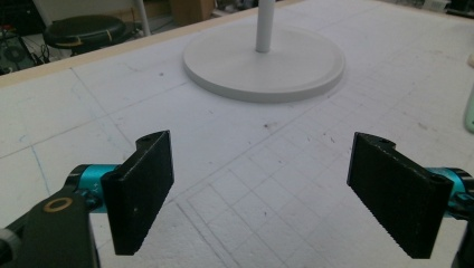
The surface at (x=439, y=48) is 0.0 centimetres above the tabletop.
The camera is 14.7 centimetres above the tabletop.
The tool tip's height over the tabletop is 6.6 centimetres.
